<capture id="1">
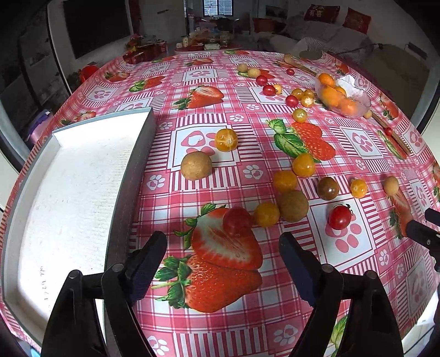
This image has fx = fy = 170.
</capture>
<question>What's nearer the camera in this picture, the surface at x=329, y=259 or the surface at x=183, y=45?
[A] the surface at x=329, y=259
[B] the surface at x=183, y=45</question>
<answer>A</answer>
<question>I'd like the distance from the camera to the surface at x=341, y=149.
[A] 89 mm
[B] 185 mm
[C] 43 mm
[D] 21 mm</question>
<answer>B</answer>
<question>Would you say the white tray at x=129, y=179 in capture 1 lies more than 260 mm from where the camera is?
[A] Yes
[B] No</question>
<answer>B</answer>
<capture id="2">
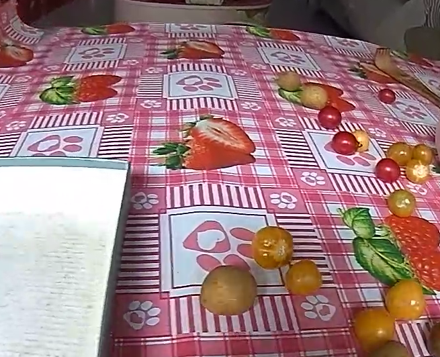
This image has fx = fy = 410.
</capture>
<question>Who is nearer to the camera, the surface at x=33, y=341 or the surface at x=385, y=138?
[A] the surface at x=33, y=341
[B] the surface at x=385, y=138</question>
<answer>A</answer>
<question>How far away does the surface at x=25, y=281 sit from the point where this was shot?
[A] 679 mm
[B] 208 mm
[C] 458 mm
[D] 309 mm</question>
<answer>B</answer>
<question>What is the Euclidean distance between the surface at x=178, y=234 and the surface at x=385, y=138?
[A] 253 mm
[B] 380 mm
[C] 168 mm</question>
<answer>A</answer>
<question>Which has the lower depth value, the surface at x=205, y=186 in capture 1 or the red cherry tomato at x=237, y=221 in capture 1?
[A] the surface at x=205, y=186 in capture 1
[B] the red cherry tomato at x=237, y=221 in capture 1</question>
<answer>B</answer>
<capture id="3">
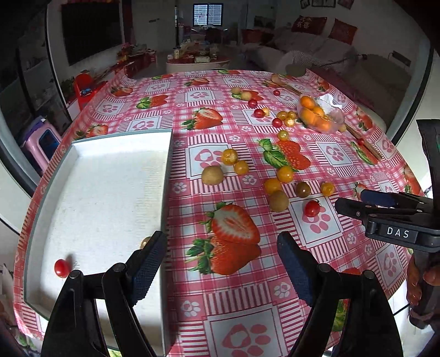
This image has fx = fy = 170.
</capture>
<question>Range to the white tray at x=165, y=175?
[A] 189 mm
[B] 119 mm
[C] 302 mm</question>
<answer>A</answer>
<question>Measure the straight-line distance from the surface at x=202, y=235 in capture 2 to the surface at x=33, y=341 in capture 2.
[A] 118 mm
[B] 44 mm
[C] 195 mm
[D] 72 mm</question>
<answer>A</answer>
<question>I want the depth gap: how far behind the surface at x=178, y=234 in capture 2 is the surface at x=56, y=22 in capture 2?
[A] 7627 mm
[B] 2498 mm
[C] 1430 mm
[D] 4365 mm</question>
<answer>B</answer>
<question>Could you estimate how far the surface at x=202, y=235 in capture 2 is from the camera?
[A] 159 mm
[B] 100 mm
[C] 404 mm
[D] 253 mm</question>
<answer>D</answer>
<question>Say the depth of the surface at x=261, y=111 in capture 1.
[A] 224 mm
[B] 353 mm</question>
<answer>A</answer>
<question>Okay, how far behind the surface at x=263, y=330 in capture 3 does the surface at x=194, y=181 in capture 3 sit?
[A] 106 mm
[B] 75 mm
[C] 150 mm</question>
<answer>A</answer>
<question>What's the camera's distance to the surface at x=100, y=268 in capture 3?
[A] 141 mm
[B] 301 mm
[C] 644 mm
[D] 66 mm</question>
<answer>A</answer>
